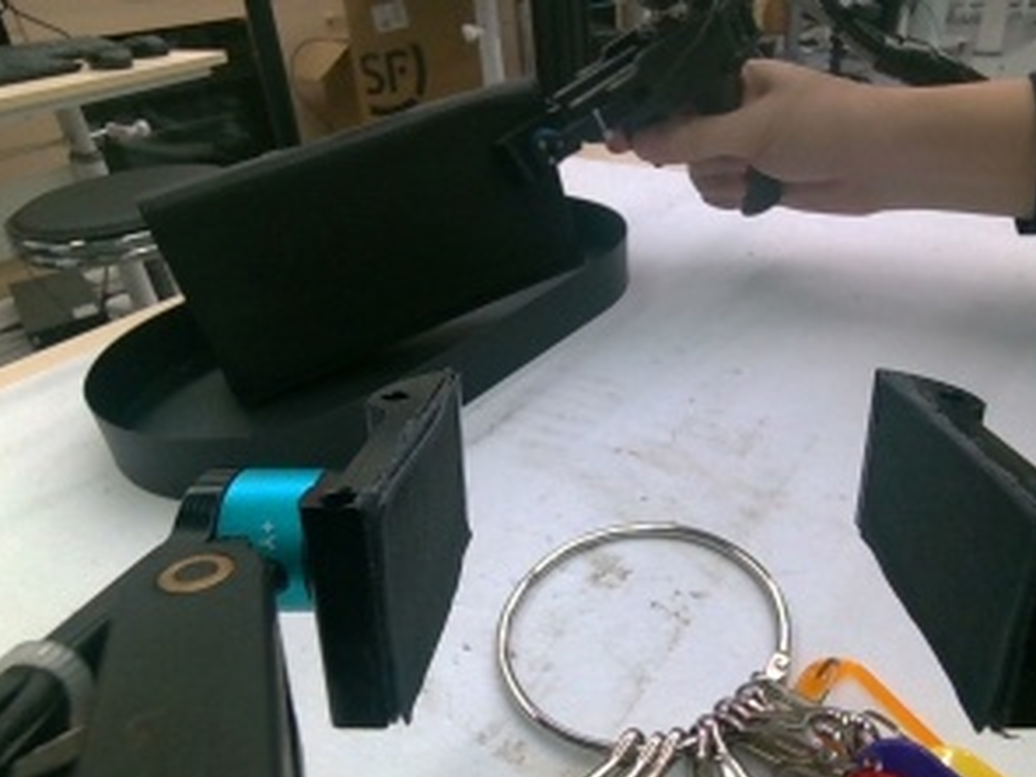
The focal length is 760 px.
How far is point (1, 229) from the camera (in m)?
1.562
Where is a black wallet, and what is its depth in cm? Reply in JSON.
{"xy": [379, 229], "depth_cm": 35.8}
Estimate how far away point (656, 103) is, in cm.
35.1
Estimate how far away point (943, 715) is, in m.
0.198
